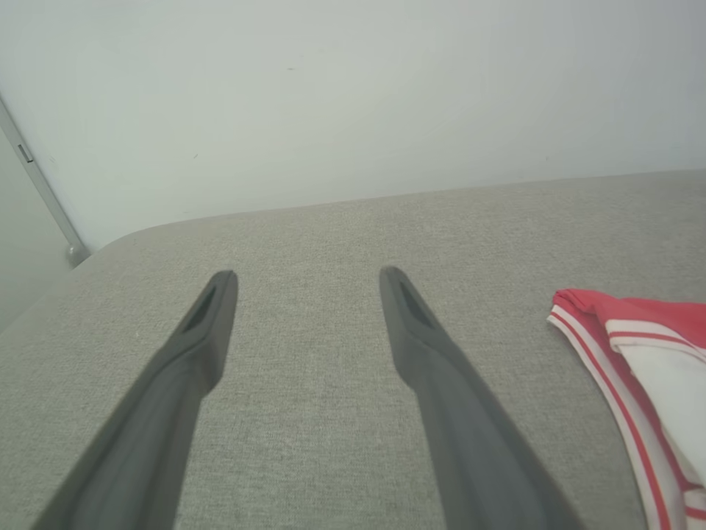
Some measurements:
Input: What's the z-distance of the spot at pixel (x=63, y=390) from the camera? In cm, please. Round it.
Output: 25 cm
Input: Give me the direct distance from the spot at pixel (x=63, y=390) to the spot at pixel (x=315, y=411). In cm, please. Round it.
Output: 20 cm
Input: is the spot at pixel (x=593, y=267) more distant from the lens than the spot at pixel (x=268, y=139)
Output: no
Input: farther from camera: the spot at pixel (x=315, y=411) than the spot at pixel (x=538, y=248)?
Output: no
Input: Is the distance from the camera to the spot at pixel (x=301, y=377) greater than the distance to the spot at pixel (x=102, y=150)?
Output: no
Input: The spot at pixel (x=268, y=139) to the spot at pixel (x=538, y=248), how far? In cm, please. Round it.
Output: 49 cm
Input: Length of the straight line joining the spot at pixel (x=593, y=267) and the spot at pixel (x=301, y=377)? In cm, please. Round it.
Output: 24 cm
